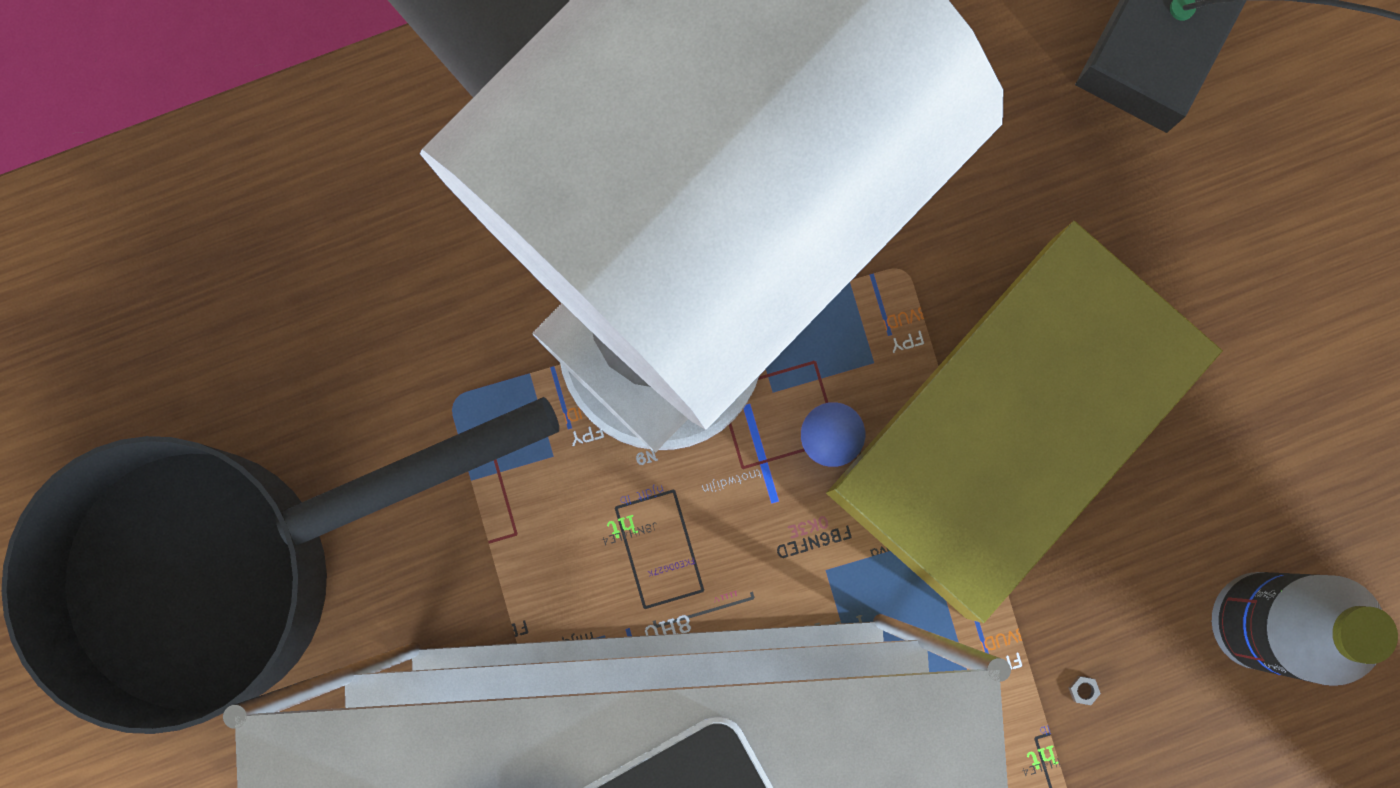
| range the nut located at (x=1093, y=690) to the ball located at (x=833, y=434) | 22.9 cm. |
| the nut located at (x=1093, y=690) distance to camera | 113.2 cm. |
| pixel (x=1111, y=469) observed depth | 107.5 cm. |
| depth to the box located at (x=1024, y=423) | 107.7 cm. |
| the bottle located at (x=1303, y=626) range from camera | 99.5 cm. |
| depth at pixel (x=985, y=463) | 107.5 cm. |
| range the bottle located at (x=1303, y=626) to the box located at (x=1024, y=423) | 19.4 cm. |
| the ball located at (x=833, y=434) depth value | 110.8 cm. |
